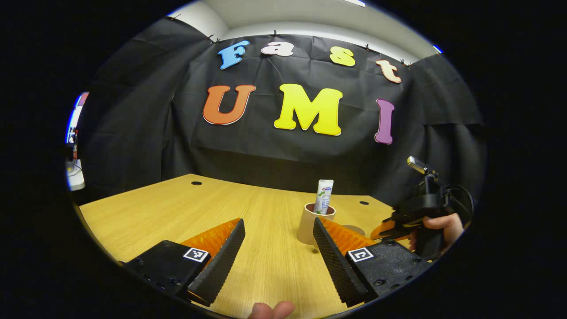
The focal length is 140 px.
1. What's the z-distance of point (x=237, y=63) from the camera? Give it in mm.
Maybe 676 mm.
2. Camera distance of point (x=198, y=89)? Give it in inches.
Depth: 25 in.
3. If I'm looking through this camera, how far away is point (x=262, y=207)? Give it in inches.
Point (x=262, y=207) sits about 18 in away.
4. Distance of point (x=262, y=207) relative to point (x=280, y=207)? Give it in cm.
About 7 cm apart.
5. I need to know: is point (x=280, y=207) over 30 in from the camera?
Nope
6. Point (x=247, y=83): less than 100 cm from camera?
Yep
